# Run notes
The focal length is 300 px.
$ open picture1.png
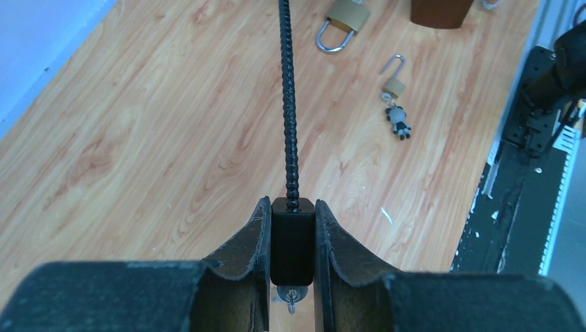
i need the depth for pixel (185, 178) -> 0.458m.
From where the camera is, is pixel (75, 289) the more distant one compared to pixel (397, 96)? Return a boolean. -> False
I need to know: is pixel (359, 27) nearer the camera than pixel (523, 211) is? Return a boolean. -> False
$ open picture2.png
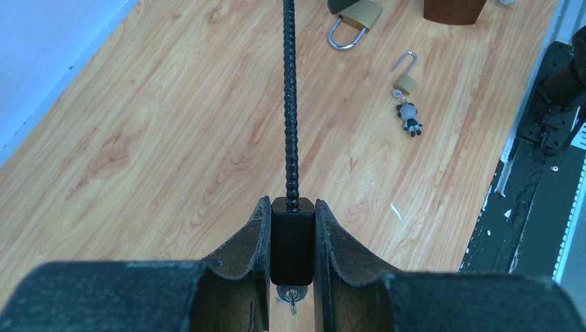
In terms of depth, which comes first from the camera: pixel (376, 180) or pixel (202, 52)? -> Pixel (376, 180).
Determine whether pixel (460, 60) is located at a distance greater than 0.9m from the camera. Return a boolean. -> False
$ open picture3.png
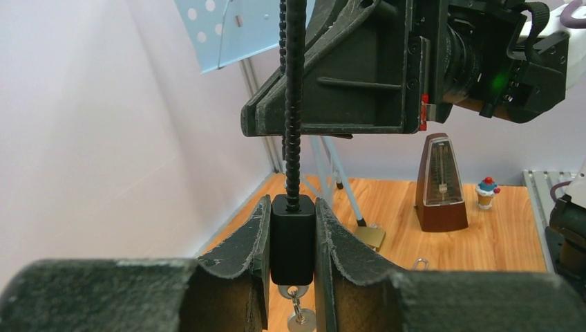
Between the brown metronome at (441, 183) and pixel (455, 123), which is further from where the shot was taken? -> Pixel (455, 123).
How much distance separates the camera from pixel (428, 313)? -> 0.033m.
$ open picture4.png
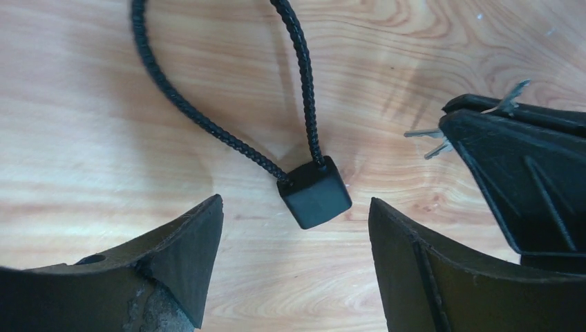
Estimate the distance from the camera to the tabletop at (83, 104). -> 0.117m.
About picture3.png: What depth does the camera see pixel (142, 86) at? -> 0.644m.
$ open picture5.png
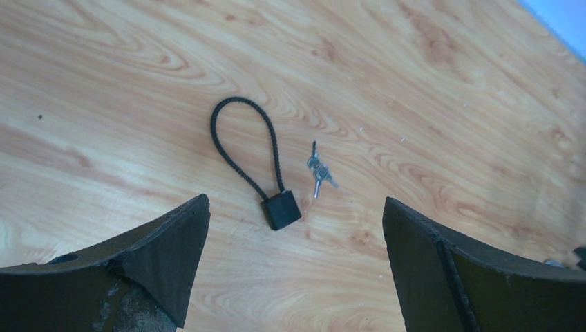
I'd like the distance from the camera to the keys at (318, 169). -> 0.337m.
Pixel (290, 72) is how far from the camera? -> 0.324m.
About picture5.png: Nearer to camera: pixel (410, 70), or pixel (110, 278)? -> Pixel (110, 278).
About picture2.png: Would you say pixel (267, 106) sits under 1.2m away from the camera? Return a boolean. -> True
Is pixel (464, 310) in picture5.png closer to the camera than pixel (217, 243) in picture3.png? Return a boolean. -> True
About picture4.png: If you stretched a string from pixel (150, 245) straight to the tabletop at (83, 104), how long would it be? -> 0.071m.
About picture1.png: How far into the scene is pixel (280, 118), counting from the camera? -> 0.491m.
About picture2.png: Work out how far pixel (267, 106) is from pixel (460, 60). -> 0.347m.
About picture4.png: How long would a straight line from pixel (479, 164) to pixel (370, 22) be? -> 0.086m.
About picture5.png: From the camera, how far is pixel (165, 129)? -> 0.277m.
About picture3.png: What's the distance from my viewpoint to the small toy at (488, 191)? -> 0.634m.
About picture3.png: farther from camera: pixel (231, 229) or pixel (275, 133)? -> Pixel (231, 229).
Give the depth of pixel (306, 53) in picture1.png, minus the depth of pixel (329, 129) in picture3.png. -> 0.383m.
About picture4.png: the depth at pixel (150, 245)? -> 0.086m.
